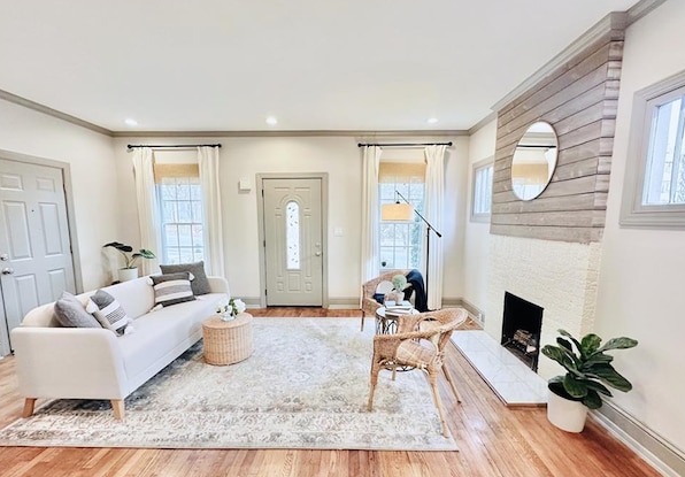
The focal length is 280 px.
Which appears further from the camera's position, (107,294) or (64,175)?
(64,175)

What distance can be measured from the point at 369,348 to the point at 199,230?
3282 millimetres

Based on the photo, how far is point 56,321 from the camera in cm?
223

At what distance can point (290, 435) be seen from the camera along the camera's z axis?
6.31 feet

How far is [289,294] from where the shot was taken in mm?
4635

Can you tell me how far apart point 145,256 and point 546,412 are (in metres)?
5.13

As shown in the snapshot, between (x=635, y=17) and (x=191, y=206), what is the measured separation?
17.0 ft

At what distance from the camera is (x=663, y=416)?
159 centimetres

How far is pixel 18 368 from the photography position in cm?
208

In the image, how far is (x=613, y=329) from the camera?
1894mm

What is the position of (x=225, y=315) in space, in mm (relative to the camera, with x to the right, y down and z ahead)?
(-1133, 751, 2794)

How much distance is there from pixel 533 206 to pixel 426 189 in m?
1.76

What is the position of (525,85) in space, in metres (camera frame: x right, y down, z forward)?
(1.77, -1.47, 2.67)

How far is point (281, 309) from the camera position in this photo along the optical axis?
455 cm

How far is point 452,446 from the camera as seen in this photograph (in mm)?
1808

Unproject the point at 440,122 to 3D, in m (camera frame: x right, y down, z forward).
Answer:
(1.35, -1.59, 3.84)

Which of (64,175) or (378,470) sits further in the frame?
(64,175)

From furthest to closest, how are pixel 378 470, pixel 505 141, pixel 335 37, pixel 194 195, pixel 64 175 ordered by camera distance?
pixel 194 195, pixel 64 175, pixel 505 141, pixel 335 37, pixel 378 470

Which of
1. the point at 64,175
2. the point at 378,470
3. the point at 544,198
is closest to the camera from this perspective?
the point at 378,470

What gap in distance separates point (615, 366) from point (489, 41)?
244 centimetres

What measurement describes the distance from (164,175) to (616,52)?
5.29 metres

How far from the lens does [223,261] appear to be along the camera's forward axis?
14.9 ft

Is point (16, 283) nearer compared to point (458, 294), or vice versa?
point (16, 283)
